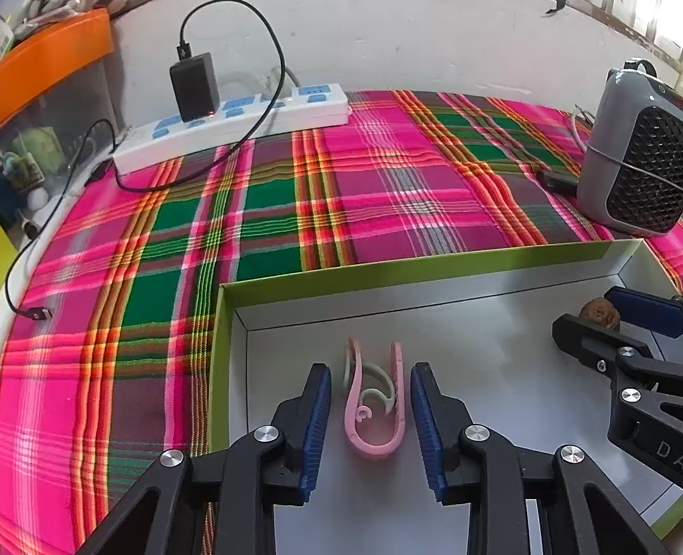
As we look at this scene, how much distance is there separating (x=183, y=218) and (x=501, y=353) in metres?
0.217

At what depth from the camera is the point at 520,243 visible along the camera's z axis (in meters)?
0.178

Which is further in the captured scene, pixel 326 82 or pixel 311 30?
pixel 326 82

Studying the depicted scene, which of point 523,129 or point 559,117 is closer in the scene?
point 523,129

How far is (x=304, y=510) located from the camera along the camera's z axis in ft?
0.313

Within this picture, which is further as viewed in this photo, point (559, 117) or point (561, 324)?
point (559, 117)

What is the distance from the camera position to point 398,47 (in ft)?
1.169

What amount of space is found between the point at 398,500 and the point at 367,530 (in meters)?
0.017

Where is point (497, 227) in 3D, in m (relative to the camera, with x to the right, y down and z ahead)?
(0.100, -0.034, 0.188)

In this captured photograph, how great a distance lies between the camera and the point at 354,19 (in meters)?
0.325

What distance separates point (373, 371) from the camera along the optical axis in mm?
117

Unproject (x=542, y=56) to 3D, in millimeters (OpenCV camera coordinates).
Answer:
(303, -357, 336)

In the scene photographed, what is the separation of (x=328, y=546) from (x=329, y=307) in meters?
0.100

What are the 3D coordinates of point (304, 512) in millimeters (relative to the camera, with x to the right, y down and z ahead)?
(-16, 87, 95)

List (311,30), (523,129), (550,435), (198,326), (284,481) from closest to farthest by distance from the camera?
1. (284,481)
2. (550,435)
3. (198,326)
4. (523,129)
5. (311,30)

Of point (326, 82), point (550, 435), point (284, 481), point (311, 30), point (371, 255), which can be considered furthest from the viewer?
point (326, 82)

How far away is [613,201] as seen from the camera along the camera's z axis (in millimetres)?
164

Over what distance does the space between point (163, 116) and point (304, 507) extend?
0.534 meters

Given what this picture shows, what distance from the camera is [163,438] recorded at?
114mm

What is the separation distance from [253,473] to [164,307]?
127mm

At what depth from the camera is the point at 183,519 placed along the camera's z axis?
51 mm

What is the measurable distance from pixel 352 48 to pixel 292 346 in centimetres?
41.0

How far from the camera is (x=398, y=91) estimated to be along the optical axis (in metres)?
0.363
